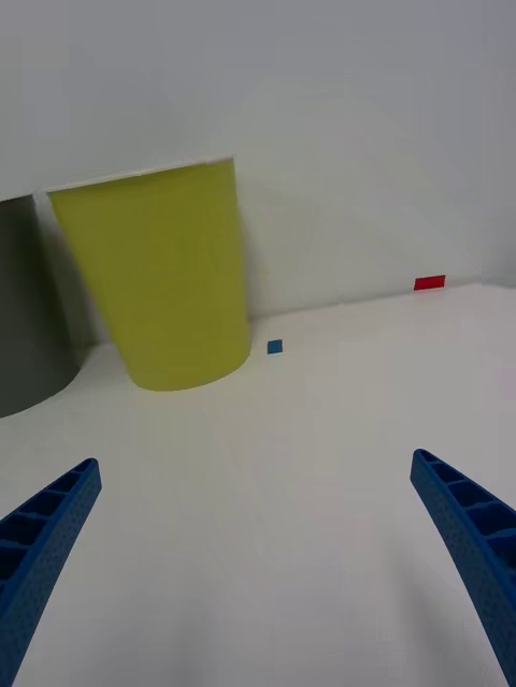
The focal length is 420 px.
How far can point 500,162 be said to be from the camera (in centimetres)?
55.6

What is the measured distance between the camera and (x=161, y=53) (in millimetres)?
483

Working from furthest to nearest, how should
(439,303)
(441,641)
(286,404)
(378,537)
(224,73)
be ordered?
(439,303), (224,73), (286,404), (378,537), (441,641)

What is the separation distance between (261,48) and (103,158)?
0.231 m

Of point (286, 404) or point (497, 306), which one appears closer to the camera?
point (286, 404)

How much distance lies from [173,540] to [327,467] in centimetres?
12.4

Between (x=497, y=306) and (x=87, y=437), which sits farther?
(x=497, y=306)

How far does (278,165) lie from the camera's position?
54.5 centimetres

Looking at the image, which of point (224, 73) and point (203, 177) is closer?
point (203, 177)

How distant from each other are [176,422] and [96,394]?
14.0 centimetres

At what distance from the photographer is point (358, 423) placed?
0.368 meters

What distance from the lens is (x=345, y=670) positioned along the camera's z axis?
19.8 centimetres

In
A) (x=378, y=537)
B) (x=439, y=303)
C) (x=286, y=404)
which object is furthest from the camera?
(x=439, y=303)

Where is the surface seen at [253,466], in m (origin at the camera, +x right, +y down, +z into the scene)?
(-0.003, 0.099, 0.340)

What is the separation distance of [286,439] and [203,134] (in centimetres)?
39.1

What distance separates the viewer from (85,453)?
0.394m

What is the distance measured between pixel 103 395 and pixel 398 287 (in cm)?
43.9

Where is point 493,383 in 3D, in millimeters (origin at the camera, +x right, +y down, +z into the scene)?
(221, 37, 389)

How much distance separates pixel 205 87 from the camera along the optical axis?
50.1cm

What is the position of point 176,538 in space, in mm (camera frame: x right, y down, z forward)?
(-54, 133, 286)

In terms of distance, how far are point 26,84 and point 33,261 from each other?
0.696 ft

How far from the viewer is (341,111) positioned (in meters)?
0.520

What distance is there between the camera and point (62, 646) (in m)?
0.231
